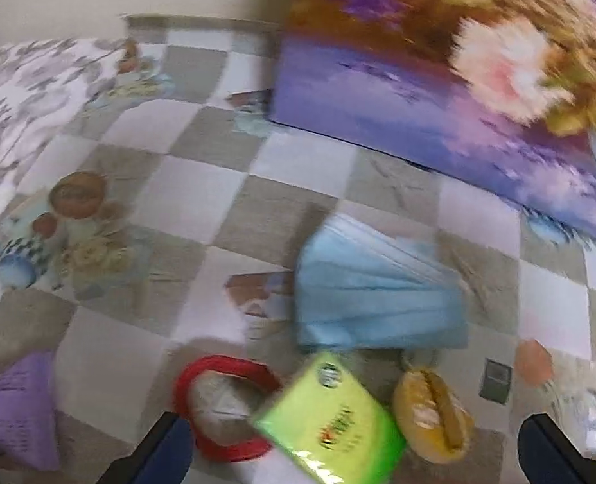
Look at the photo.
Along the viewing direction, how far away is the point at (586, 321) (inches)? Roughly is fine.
Approx. 9 in
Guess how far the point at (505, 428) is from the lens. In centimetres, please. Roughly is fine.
Approx. 19 cm
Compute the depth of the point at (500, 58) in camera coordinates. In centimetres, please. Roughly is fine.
Approx. 22 cm
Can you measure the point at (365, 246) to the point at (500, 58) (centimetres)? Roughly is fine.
Approx. 16 cm
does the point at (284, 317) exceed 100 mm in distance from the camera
Yes
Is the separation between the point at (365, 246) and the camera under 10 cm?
No
